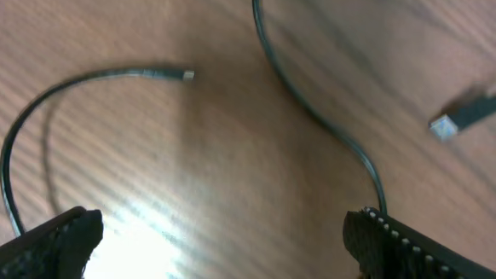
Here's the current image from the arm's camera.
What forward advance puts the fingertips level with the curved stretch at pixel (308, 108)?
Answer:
Approx. 10.8 cm.
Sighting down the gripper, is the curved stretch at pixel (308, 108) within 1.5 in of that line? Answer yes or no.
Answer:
No.
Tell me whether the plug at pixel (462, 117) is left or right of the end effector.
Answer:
Right.
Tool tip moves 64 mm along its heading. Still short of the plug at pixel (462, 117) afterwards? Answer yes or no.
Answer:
Yes.
